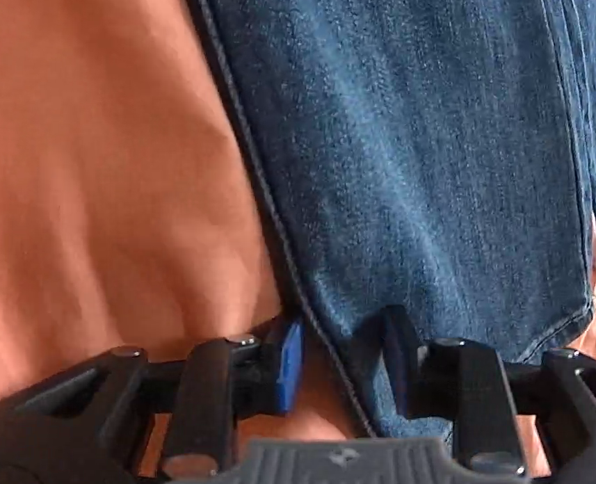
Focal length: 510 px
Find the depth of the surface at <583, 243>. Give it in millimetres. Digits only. 243
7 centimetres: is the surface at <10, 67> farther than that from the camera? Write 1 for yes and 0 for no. 1
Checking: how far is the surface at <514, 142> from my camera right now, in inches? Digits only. 8.3
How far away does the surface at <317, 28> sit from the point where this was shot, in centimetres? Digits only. 14.4
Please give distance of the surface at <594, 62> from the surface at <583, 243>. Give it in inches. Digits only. 4.6
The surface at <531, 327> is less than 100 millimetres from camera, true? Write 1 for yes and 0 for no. 0
